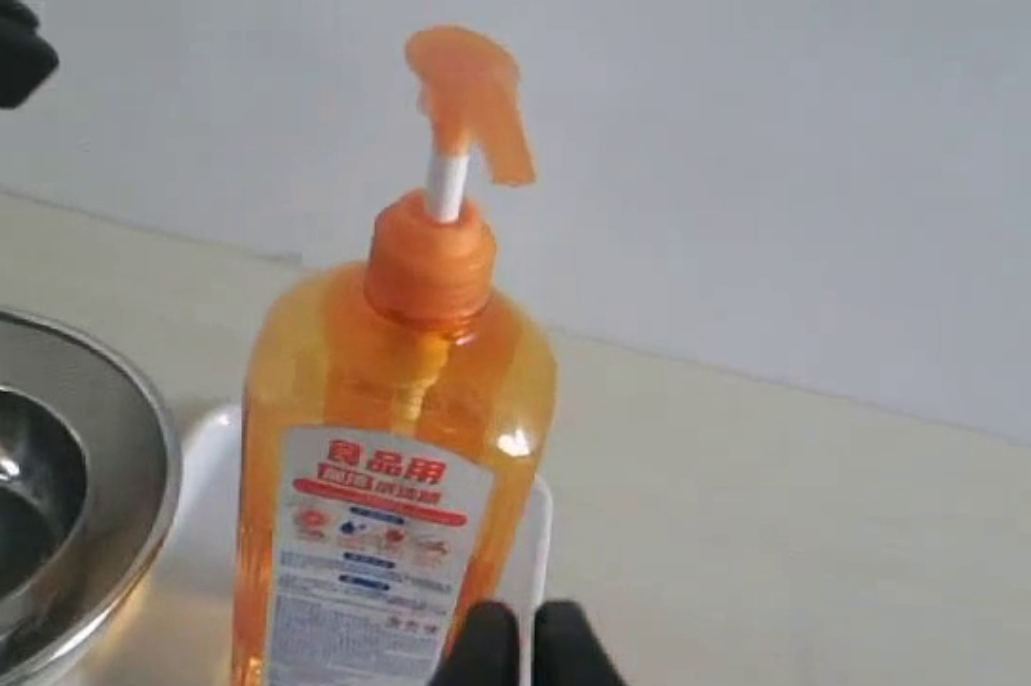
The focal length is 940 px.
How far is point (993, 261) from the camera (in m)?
0.57
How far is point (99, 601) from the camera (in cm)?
34.7
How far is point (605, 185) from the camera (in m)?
0.57
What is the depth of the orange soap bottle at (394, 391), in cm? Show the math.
True size ~ 9.3 cm
Endpoints: (256, 349), (545, 438)
Size in the image = sqrt((545 - 256)**2 + (438 - 349)**2) = 302 px
Distance = focal length * true size / size in the image = 940 * 9.3 / 302 = 28.9 cm
